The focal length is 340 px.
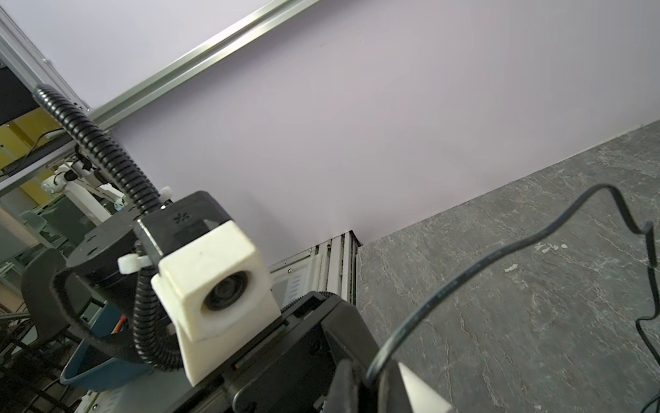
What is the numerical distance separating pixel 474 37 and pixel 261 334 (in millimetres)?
495

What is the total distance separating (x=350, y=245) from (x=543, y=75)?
432mm

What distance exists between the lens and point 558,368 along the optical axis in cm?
31.2

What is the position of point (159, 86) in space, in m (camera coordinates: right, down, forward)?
(-0.260, -0.176, 0.544)

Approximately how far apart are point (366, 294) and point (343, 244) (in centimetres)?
16.0

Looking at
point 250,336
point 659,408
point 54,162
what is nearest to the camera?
point 250,336

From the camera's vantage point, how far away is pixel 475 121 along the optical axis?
1.796 feet

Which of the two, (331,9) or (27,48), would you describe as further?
(27,48)

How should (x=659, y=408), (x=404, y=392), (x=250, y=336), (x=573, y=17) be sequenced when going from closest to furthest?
1. (x=404, y=392)
2. (x=250, y=336)
3. (x=659, y=408)
4. (x=573, y=17)

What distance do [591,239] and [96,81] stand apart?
74.8 centimetres

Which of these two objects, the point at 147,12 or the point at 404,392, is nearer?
the point at 404,392

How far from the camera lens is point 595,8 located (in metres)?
0.45

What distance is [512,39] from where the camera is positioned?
478mm

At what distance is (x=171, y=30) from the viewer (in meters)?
0.51

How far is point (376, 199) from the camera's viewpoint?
0.64m

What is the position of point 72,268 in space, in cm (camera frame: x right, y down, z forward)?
(-13.4, 3.0, 19.5)

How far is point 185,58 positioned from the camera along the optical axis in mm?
513

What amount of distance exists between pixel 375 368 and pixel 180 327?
8.7cm

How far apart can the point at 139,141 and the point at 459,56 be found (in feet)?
1.83

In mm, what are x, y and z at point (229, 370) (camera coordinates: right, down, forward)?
(-48, 75, 177)

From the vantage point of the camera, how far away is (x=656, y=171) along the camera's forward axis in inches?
15.84

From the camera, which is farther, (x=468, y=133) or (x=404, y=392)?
(x=468, y=133)

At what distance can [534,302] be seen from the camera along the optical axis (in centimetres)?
37.2
